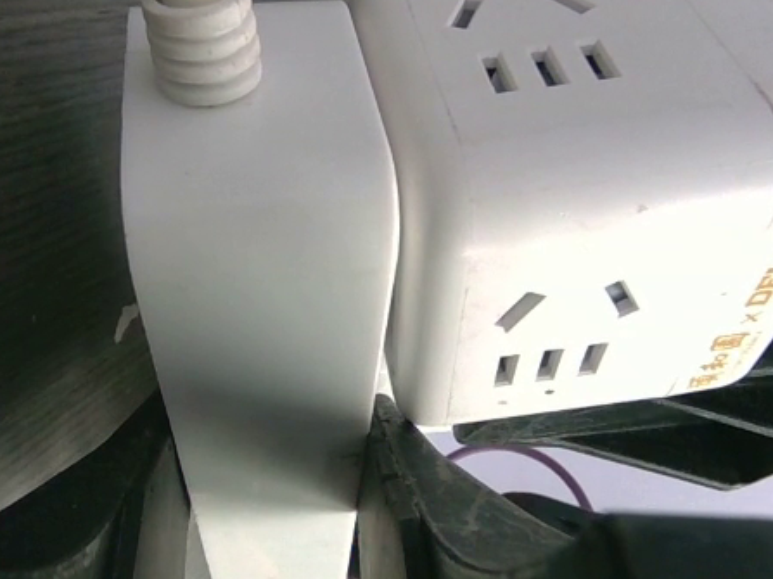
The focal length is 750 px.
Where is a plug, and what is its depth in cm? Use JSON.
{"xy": [640, 137], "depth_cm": 8.7}
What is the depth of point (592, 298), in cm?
9.8
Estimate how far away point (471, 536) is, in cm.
7.4
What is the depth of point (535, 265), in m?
0.092
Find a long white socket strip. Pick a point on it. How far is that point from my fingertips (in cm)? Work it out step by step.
Where the fingertips would meet: at (269, 404), depth ≈ 14.9 cm
Long white socket strip: at (258, 175), depth ≈ 8.3 cm
Forward = object depth − fingertip depth = 8.3 − 14.9 = -6.6 cm
Right of the fingertips ≈ 0.0 cm
Down from the fingertips ≈ -3.3 cm
Total distance = √(forward² + right² + down²) = √((-6.6)² + 0.0² + (-3.3)²) = 7.4 cm
